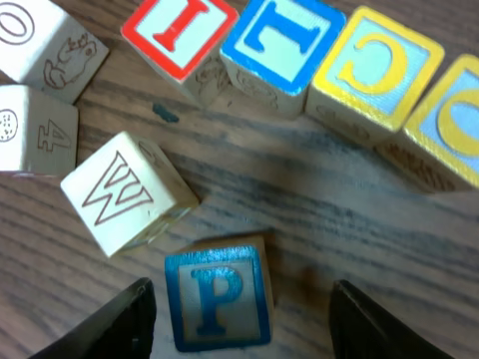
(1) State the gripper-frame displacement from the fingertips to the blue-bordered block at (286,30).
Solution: 1.4 cm to the right, 7.1 cm up and 3.8 cm forward to get there.
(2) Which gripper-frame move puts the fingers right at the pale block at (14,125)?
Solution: Head 7.8 cm to the left, 4.2 cm up and 3.6 cm forward.
